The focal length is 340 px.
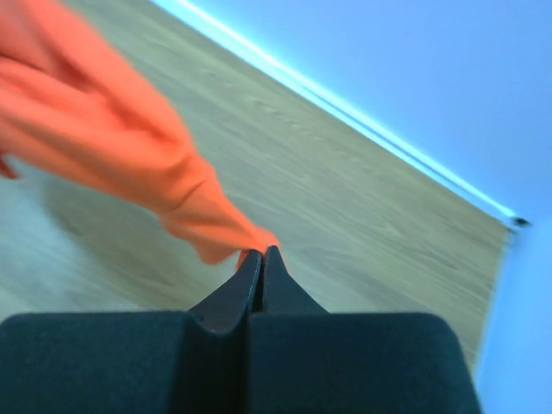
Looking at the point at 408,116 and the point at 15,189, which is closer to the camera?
the point at 15,189

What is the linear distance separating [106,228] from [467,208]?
0.579m

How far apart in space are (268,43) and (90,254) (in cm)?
44.8

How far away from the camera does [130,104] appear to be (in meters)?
0.186

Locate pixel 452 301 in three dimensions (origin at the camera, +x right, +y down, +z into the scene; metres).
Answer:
(0.270, 0.142, 0.523)

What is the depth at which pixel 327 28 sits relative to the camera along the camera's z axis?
1.709 ft

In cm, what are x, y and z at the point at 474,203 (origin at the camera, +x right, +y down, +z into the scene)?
(35.2, -1.0, 60.4)

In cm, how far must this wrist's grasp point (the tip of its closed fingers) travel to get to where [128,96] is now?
11.8

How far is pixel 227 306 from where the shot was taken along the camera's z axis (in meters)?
0.084

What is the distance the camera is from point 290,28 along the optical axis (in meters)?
0.554

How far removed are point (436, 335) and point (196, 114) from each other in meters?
0.541

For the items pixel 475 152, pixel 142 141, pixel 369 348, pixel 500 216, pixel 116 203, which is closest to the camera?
pixel 369 348

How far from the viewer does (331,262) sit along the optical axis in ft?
1.629

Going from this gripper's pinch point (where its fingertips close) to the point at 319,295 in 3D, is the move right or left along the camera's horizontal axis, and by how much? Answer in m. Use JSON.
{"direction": "right", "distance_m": 0.063}

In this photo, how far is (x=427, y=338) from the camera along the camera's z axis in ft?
0.106

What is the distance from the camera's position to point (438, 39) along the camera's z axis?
0.449m

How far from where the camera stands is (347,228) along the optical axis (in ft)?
1.716

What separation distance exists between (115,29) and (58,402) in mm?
653

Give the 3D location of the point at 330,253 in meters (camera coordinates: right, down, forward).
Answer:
(0.078, 0.064, 0.501)

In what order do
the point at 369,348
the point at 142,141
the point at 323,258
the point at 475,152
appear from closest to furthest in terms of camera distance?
the point at 369,348 < the point at 142,141 < the point at 323,258 < the point at 475,152

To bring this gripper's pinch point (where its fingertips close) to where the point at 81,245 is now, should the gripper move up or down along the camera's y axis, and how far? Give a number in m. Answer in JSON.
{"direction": "down", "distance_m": 0.026}

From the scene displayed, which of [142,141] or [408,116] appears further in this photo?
[408,116]

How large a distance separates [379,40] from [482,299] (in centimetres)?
43.2

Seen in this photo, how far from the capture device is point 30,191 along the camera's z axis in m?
0.431

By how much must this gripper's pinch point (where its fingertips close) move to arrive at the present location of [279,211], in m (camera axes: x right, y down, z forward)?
(0.007, -0.016, 0.355)

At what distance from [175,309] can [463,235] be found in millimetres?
473

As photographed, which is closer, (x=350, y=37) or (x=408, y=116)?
(x=350, y=37)
